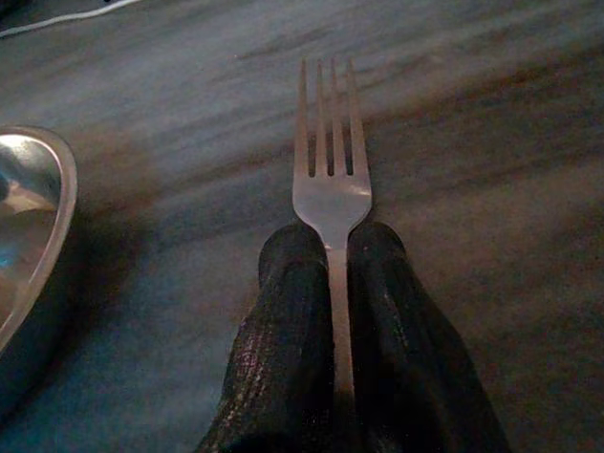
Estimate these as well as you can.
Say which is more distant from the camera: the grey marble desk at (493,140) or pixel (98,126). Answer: Pixel (98,126), I'd say.
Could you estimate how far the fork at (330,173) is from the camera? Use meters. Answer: The camera is 0.124 m from the fork at (330,173).
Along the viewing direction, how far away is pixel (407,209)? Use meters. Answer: Approximately 0.112 m.
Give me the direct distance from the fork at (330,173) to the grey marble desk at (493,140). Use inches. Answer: About 2.0 in, straight-line.
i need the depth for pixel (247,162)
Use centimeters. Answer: I'd say 13.8 cm.
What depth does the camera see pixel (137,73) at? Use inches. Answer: The depth is 8.1 in.
